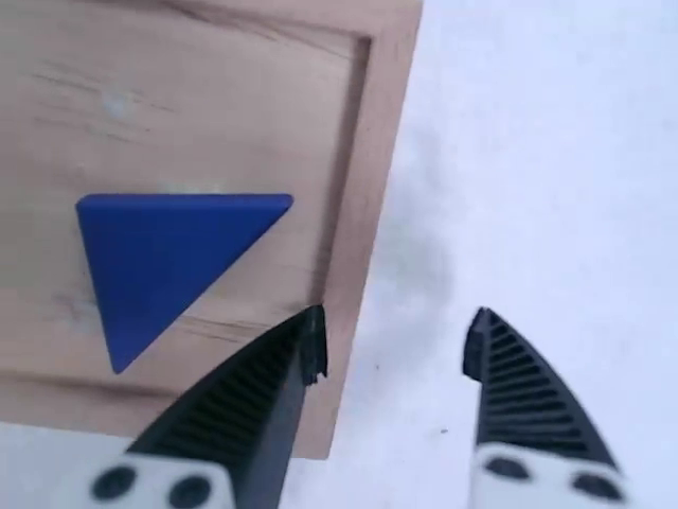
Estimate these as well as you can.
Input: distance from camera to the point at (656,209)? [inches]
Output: approximately 5.6 in
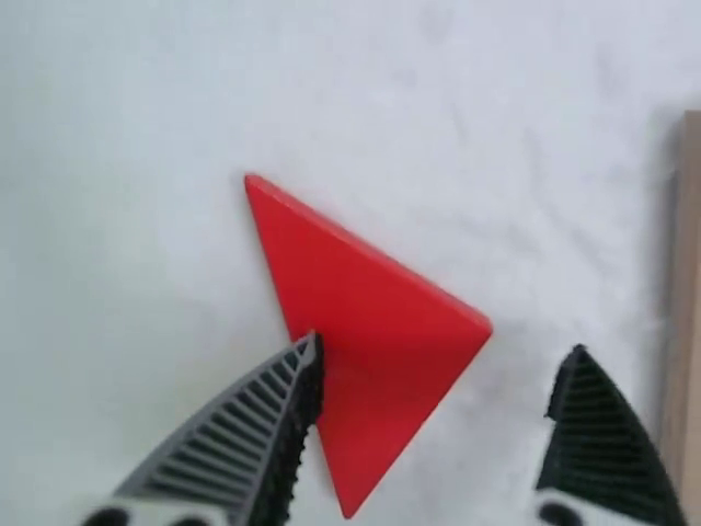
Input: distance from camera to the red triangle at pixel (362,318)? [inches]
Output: approximately 4.8 in
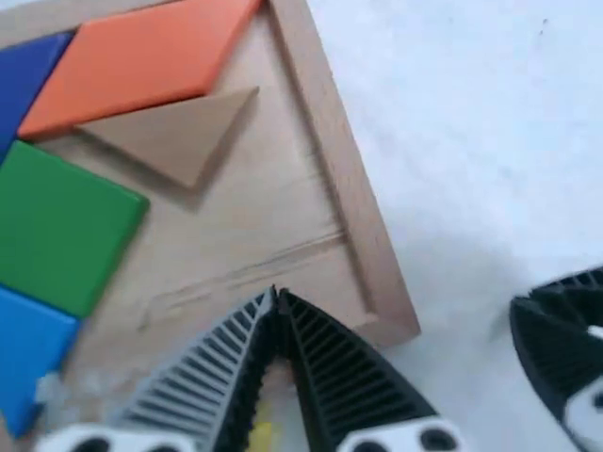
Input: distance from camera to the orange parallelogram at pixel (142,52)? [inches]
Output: approximately 4.9 in
